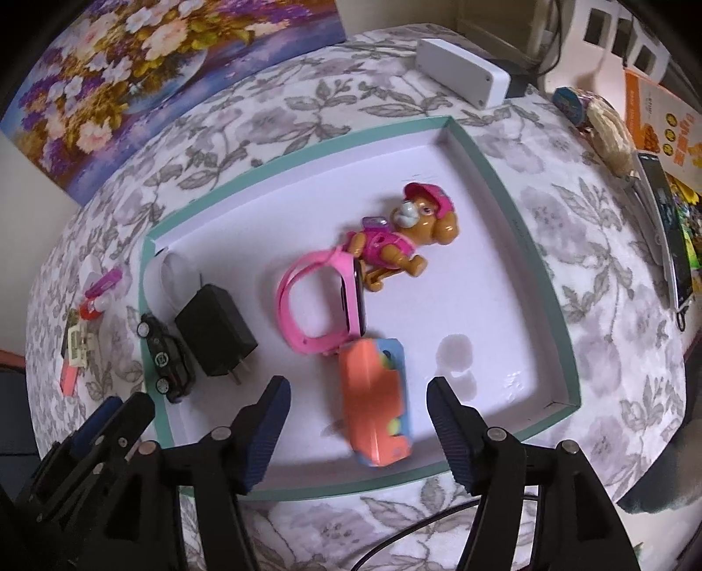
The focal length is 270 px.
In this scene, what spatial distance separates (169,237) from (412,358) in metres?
0.24

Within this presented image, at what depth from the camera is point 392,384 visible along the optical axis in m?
0.14

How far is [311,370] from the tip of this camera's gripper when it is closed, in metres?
0.05

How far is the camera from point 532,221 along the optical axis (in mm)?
170

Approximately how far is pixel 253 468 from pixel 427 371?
0.396 ft

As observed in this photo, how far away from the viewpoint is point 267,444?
0.270 feet

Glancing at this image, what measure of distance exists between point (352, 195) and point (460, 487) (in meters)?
0.23

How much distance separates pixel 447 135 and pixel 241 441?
0.24 meters

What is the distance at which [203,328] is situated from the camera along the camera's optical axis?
0.520ft

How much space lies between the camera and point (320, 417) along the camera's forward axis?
0.542ft

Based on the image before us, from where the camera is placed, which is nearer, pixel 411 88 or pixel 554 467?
pixel 554 467

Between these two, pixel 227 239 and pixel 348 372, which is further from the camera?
pixel 227 239

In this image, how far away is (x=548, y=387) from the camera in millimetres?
145

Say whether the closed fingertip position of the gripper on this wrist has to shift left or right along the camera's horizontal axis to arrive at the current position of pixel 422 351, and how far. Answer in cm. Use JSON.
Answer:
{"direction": "right", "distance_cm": 4.0}

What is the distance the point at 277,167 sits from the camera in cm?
18.5

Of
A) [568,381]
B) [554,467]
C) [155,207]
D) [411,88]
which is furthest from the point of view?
[155,207]

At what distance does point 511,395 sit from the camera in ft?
0.49

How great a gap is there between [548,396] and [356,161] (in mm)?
231

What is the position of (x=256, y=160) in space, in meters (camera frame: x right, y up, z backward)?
(-0.096, 0.144, -0.221)

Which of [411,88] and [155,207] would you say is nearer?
[411,88]

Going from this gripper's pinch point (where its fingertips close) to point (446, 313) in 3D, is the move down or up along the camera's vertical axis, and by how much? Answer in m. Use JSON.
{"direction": "up", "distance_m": 0.034}

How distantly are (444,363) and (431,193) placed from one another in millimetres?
104

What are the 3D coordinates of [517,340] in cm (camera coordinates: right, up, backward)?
(10.7, -2.1, -15.5)

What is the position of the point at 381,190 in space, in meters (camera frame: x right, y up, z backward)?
(0.019, 0.090, -0.190)

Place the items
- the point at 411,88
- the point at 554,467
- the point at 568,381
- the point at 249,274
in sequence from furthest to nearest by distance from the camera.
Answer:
1. the point at 411,88
2. the point at 249,274
3. the point at 568,381
4. the point at 554,467

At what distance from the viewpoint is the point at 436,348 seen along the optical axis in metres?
0.16

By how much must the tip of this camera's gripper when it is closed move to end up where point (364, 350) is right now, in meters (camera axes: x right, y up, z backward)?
(0.003, 0.015, -0.008)
